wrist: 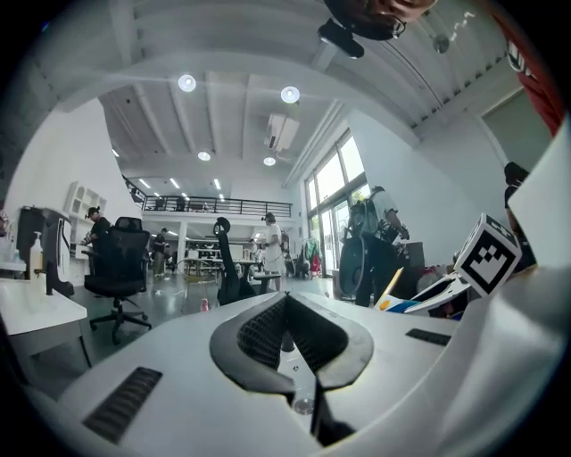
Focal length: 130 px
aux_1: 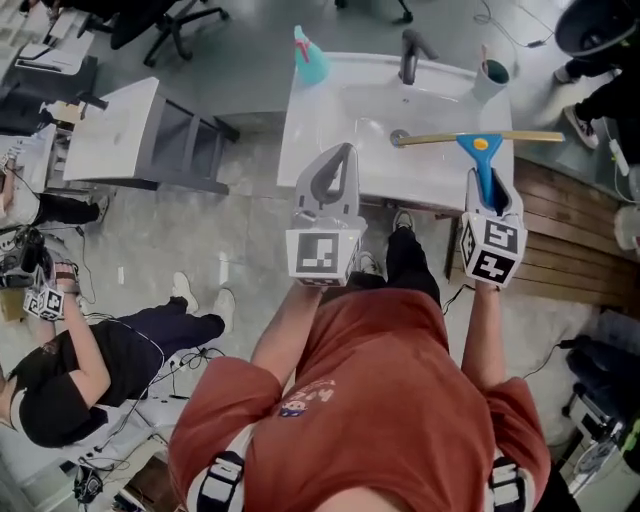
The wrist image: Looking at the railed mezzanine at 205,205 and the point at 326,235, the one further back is the railed mezzanine at 205,205.
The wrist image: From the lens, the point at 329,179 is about 4.85 m away.
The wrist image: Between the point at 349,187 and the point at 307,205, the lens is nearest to the point at 349,187.
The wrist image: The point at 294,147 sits 5.75 m from the camera.
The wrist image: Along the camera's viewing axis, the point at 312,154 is 5.24 m out.
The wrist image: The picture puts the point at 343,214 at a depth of 4.06 m.
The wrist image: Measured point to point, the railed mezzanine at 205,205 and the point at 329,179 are 5.98 m apart.
